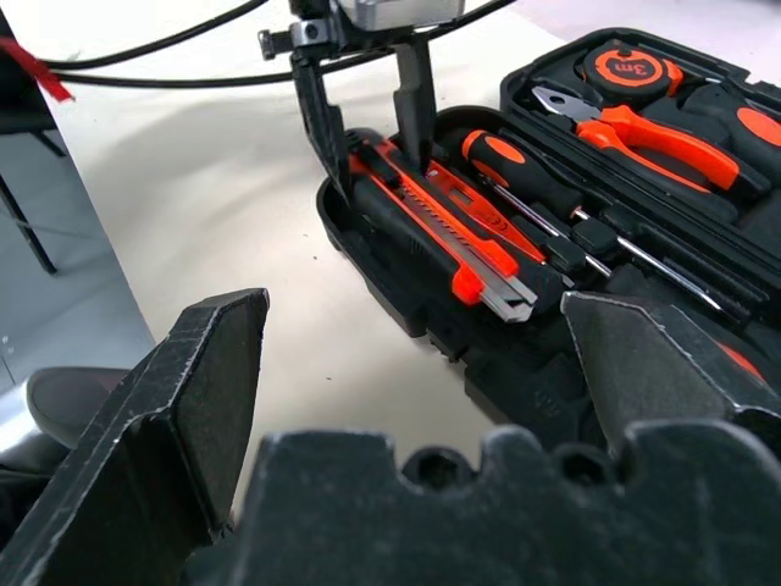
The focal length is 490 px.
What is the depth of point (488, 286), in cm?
21.3
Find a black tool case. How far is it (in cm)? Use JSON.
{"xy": [521, 375], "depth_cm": 21.1}
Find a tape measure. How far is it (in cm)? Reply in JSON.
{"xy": [622, 72], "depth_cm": 32.1}
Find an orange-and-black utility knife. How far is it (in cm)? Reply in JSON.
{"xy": [616, 131], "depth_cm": 29.3}
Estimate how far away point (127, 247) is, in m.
0.293
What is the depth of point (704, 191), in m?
0.252
